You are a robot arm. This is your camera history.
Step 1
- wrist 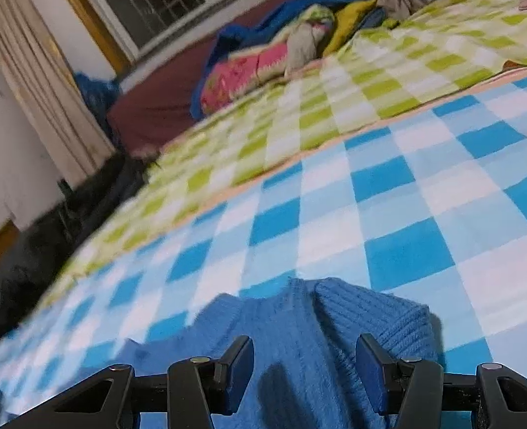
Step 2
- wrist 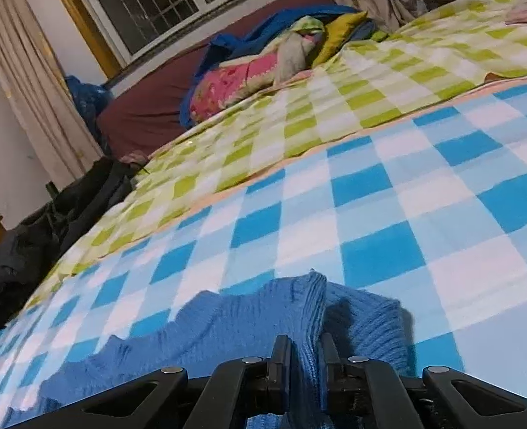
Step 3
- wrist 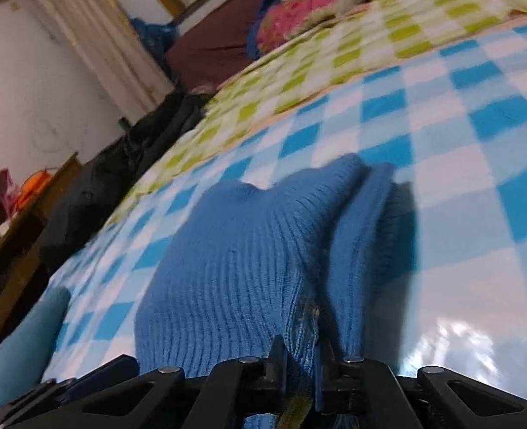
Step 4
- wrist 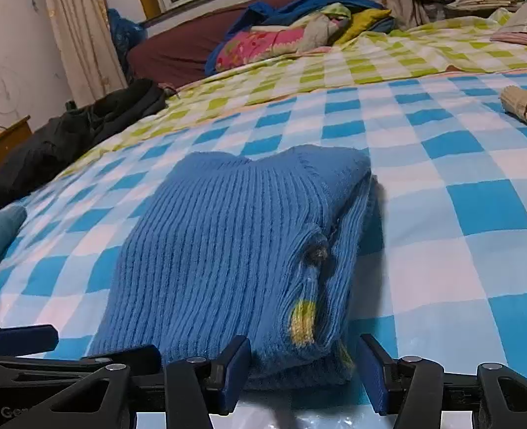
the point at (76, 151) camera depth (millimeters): 963
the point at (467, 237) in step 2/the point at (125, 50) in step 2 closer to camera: point at (467, 237) in step 2
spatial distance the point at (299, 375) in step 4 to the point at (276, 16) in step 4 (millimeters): 2057
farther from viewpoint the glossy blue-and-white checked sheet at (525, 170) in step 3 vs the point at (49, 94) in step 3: point at (49, 94) in step 3
